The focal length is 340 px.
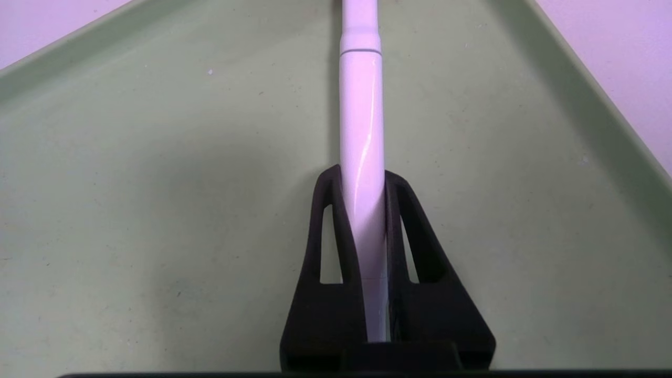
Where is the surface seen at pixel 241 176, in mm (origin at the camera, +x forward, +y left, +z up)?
(132, 37, 6)

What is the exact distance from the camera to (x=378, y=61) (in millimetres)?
117

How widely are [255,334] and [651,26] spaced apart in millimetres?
186

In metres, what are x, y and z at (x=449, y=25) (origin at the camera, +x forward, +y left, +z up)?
(0.133, -0.045, 0.066)

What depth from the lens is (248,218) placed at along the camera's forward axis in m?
0.129

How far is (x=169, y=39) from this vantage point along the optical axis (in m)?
0.146

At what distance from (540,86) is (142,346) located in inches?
6.98

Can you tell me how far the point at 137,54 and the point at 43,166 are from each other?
6.2cm

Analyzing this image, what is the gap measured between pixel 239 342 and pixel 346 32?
0.117 meters

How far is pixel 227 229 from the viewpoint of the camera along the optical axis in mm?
129

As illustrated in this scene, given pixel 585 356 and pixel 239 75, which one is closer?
pixel 585 356

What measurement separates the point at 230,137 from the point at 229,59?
3.4 centimetres

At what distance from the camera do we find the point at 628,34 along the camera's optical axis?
0.127 metres

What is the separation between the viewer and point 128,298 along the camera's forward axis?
0.129 meters

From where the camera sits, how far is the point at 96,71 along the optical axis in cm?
14.7

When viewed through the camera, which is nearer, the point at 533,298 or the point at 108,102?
the point at 533,298

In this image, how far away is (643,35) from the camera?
126mm

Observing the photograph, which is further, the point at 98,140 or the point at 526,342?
the point at 98,140

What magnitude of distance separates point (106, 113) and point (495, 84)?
15.9cm

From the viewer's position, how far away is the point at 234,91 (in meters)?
0.138

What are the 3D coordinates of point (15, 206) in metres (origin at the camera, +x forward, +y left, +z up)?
(0.140, 0.134, -0.006)
